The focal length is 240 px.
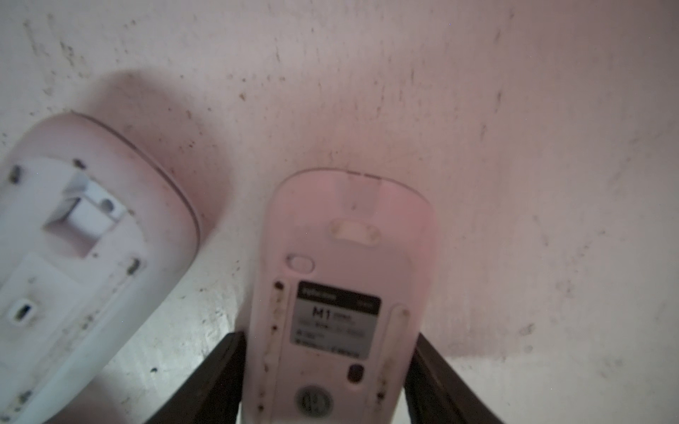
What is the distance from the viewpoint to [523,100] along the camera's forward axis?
3.11 inches

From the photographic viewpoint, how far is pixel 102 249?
71 mm

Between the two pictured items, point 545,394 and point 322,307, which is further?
point 545,394

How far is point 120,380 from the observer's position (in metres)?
0.103

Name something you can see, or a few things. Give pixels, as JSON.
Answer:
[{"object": "white mouse", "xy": [346, 257]}]

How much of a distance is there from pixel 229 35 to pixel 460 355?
139 mm

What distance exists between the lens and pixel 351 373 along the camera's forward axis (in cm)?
7.2

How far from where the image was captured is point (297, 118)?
0.081m

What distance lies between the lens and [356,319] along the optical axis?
0.070 meters

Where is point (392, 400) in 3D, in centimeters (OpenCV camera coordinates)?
(2.0, 5.5, 7.4)

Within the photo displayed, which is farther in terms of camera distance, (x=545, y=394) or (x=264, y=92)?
(x=545, y=394)

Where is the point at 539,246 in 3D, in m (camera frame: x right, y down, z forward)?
(0.078, 0.012, 0.088)

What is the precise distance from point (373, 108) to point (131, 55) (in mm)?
80

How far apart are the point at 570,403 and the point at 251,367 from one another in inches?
5.22

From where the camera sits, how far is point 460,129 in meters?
0.081

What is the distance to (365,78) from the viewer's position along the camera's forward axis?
78mm

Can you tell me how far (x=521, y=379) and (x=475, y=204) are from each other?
0.243 ft
